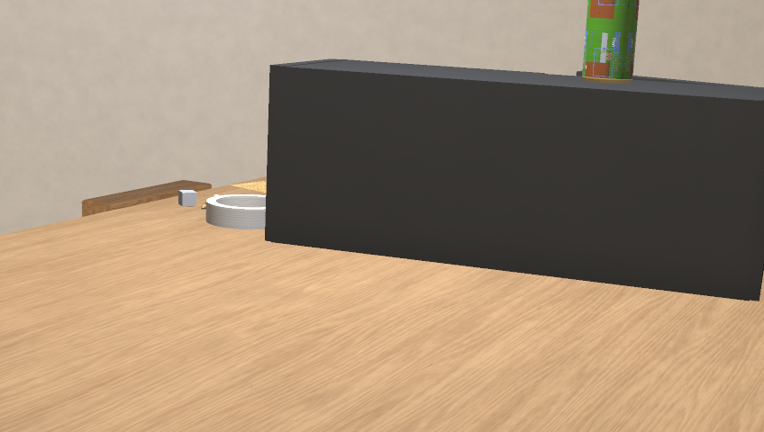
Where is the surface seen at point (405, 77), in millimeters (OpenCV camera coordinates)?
(25, -142, 1217)

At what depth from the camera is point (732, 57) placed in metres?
4.548

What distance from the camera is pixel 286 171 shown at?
127.8 cm

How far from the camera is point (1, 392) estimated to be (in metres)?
0.792

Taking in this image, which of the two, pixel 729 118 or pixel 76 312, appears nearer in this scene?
pixel 76 312

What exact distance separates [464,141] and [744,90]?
0.300 m

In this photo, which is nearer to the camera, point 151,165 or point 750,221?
point 750,221

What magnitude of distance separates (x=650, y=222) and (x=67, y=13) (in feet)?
10.854

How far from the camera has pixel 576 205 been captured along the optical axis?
118.0cm

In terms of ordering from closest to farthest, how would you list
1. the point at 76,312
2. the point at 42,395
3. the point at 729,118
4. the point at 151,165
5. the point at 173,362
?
the point at 42,395
the point at 173,362
the point at 76,312
the point at 729,118
the point at 151,165

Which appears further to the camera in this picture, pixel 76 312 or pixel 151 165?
pixel 151 165

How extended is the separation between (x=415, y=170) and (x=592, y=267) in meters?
0.206

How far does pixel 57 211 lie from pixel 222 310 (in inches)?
132.30

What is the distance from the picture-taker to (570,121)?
116.8 cm

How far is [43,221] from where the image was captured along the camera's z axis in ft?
13.832

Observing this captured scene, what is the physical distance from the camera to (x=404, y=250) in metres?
1.248

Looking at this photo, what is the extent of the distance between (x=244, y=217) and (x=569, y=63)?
3254 mm

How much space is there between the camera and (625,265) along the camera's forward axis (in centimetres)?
117.3

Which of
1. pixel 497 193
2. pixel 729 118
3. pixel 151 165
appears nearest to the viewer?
pixel 729 118

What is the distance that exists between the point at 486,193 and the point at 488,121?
0.245 feet

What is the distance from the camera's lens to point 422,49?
4.334 m

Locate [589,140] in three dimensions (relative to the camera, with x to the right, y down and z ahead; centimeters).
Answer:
(20.4, -7.4, 116.5)

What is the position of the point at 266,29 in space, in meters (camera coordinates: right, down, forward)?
(-0.413, -0.667, 4.222)
